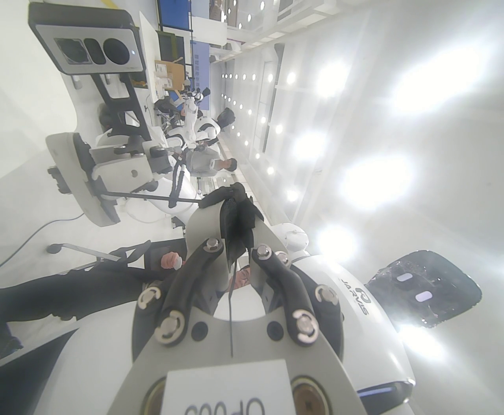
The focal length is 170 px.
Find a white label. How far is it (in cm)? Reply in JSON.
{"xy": [258, 388], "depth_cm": 4.4}
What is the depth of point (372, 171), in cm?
319.6
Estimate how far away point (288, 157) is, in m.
5.256
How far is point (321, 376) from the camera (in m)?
0.047
